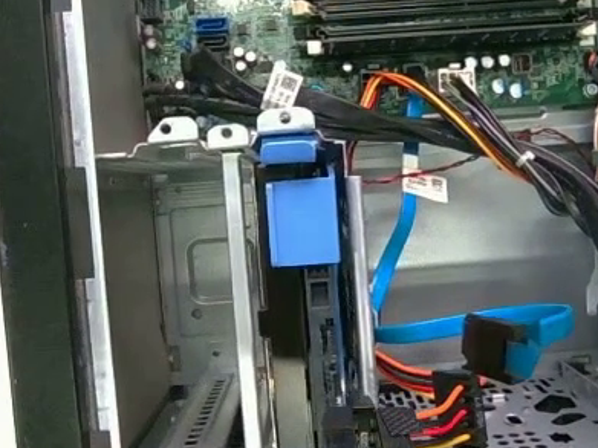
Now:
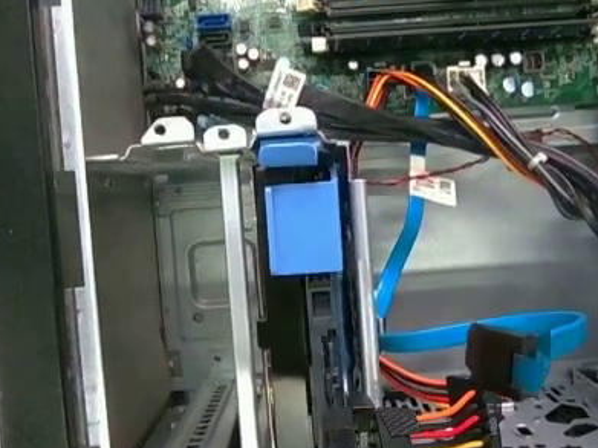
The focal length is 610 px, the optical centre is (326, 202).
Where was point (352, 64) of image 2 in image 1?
[346, 67]
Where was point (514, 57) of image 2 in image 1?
[503, 59]
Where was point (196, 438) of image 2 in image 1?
[197, 428]
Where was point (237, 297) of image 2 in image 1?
[239, 288]
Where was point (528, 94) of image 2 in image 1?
[516, 95]
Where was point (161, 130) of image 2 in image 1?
[166, 129]
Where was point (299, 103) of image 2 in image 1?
[296, 103]
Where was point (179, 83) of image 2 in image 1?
[179, 85]
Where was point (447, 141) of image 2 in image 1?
[439, 140]
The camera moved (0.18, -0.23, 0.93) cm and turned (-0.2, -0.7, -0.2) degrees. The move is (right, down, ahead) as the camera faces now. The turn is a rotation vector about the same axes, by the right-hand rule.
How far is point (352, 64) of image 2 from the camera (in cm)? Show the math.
Match in image 1: (346, 67)
Lens distortion: small
Corrected for the turn = (346, 67) rotated by (0.2, 0.7, 0.2) degrees = (354, 65)
Parallax in x = 354 − 352 = 2 px, too small to triangulate
Depth by eye ≈ 30.6 cm
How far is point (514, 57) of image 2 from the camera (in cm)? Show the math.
Match in image 1: (503, 59)
Lens distortion: small
Corrected for the turn = (503, 59) rotated by (0.2, 0.7, 0.2) degrees = (512, 57)
Parallax in x = 512 − 514 = -2 px, too small to triangulate
Depth by eye ≈ 30.7 cm
